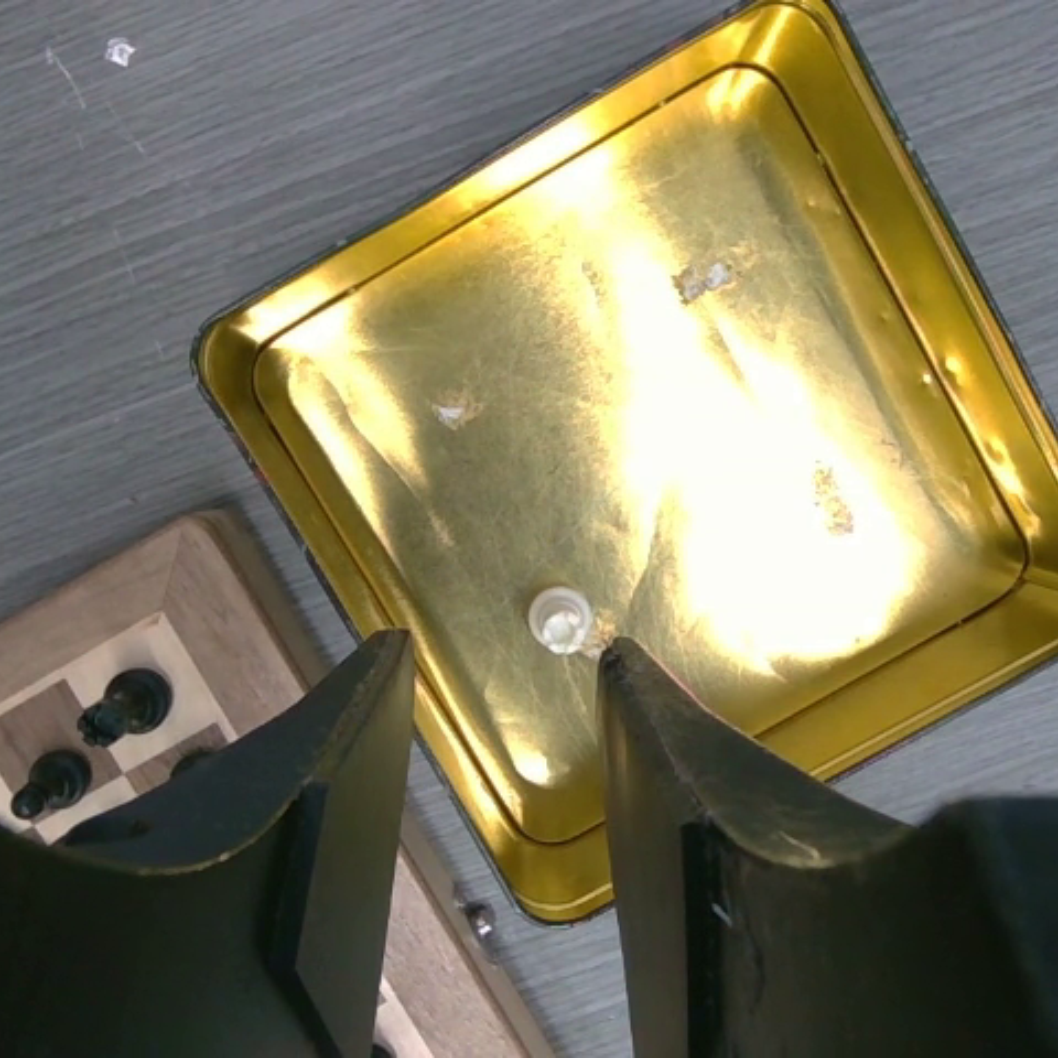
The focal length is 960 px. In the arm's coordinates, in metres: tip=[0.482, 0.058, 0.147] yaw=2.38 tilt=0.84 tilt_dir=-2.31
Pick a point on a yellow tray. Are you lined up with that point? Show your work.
Yellow tray: pixel (642, 384)
Where the gripper would land, going straight down: (513, 586)
Error right in the picture ~ 0.036 m
Error up in the picture ~ 0.058 m
Picture right, in the arm's axes = (cos(yaw), sin(yaw)) = (cos(2.38), sin(2.38)) = (-0.724, 0.690)
Picture up, in the arm's axes = (-sin(yaw), cos(yaw)) = (-0.690, -0.724)
Move = error right * picture right + error up * picture up = 0.036 * (-0.724, 0.690) + 0.058 * (-0.690, -0.724) = (-0.066, -0.017) m
New position = tip + move = (0.482, 0.058) + (-0.066, -0.017) = (0.416, 0.041) m
Length of the move = sqrt((-0.066)**2 + (-0.017)**2) = 0.068 m
Lined up (within 0.02 m)? 0.068 >= 0.02, so no
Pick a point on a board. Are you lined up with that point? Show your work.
Board: pixel (175, 611)
Where the gripper would land, going straight down: (513, 586)
Error right in the picture ~ -0.091 m
Error up in the picture ~ -0.005 m
Picture right, in the arm's axes = (cos(yaw), sin(yaw)) = (cos(2.38), sin(2.38)) = (-0.724, 0.690)
Picture up, in the arm's axes = (-sin(yaw), cos(yaw)) = (-0.690, -0.724)
Move = error right * picture right + error up * picture up = -0.091 * (-0.724, 0.690) + (-0.005) * (-0.690, -0.724) = (0.069, -0.059) m
New position = tip + move = (0.482, 0.058) + (0.069, -0.059) = (0.551, -0.001) m
Length of the move = sqrt(0.069**2 + (-0.059)**2) = 0.091 m
Lined up (within 0.02 m)? 0.091 >= 0.02, so no
